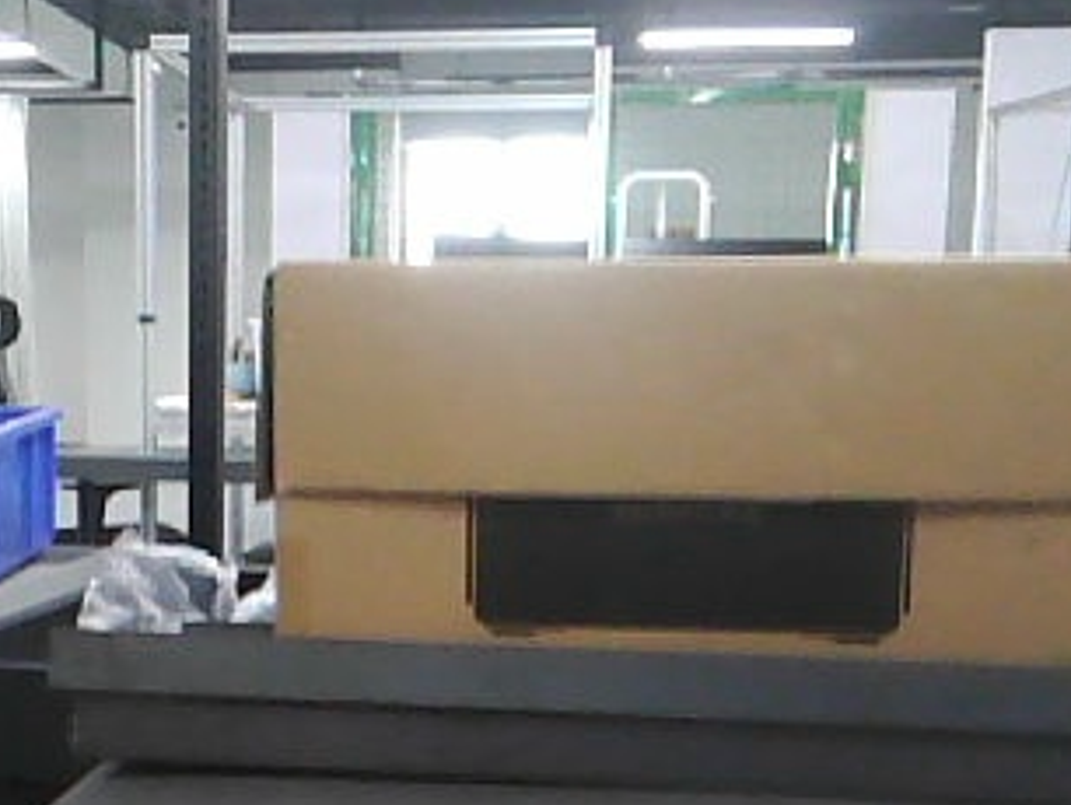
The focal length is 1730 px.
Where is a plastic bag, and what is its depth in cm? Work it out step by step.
Location: (155, 589)
Endpoints: (92, 584), (232, 584)
Size in the image = 232 - 92 = 140 px
Actual size: about 12.9 cm
Distance from the camera = focal length * actual size / size in the image = 1730 * 12.9 / 140 = 159.4 cm
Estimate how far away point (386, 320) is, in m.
0.95
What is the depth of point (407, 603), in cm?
97.6
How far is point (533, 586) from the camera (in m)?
0.97
